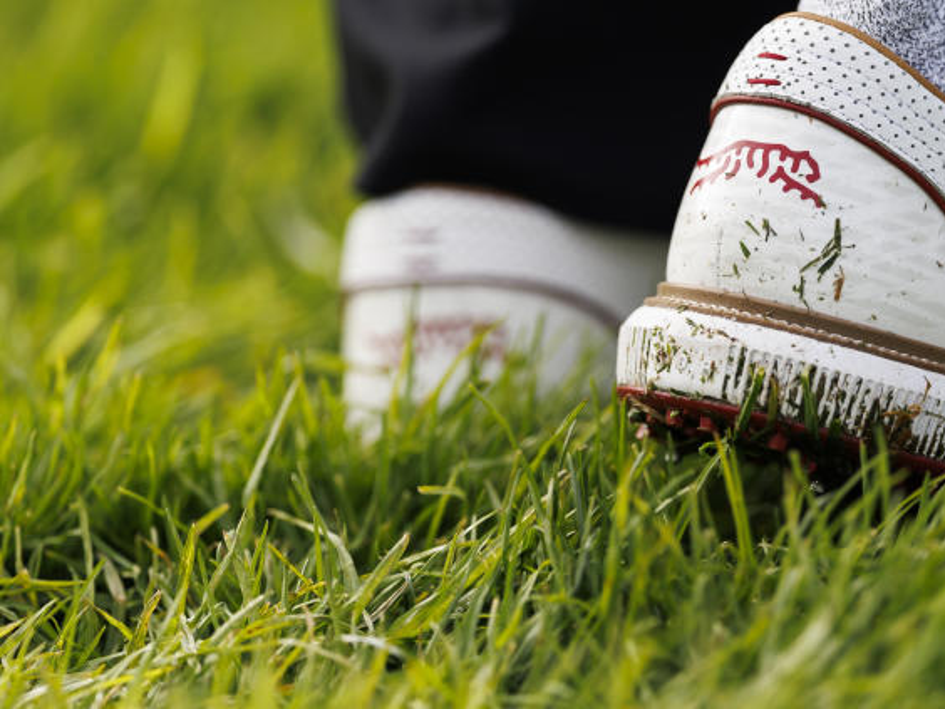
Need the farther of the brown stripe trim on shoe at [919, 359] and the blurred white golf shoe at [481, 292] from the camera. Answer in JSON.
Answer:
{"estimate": "blurred white golf shoe"}
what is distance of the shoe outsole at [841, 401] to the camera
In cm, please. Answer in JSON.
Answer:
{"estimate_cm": 57.5}
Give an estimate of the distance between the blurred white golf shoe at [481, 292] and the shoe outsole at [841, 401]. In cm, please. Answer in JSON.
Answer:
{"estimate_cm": 20.7}
